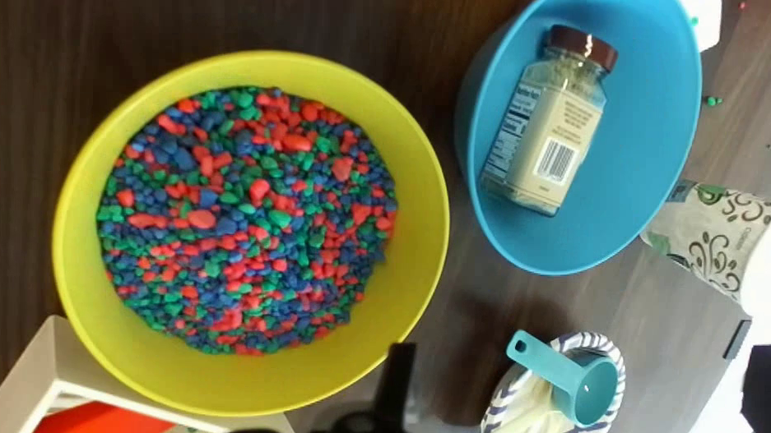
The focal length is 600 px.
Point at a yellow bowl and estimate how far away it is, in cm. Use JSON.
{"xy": [215, 384], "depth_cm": 30.3}
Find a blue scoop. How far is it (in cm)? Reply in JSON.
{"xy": [583, 375], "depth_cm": 47.9}
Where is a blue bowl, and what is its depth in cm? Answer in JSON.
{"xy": [555, 245], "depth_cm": 39.7}
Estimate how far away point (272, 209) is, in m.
0.283
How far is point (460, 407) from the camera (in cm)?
48.9
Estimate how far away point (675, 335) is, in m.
0.616
